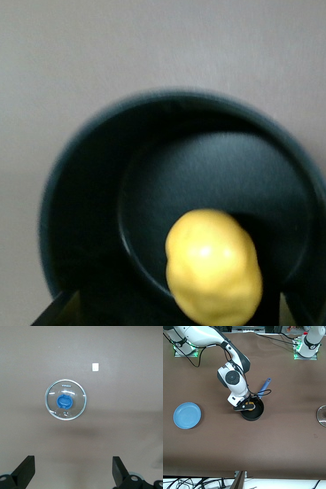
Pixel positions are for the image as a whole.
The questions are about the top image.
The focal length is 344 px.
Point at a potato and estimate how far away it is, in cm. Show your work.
Pixel: (213, 268)
Opposite edges: (165, 272), (259, 269)
Apparent size = √((259 − 165)² + (272 − 269)²) = 94 px
Real size ≈ 6.1 cm
Distance = focal length × real size / apparent size = 344 × 6.1 / 94 = 22.3 cm
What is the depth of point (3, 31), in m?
0.301
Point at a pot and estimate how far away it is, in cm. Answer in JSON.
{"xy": [213, 175], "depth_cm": 25.1}
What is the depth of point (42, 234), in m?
0.213
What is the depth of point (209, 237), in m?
0.208
